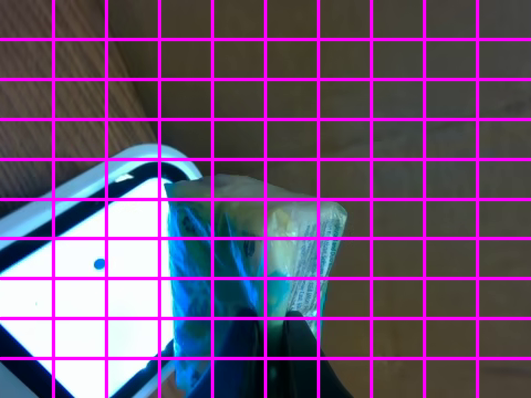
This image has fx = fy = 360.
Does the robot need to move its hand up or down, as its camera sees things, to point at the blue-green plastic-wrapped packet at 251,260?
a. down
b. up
b. up
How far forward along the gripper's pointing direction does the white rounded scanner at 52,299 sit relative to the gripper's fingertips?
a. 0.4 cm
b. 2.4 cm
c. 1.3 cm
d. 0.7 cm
b. 2.4 cm
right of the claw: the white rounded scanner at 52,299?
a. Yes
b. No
b. No
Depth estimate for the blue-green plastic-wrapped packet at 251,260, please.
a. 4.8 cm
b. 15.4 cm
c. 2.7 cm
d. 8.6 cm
d. 8.6 cm
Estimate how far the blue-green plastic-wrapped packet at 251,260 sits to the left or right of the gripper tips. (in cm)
left by 0.7 cm
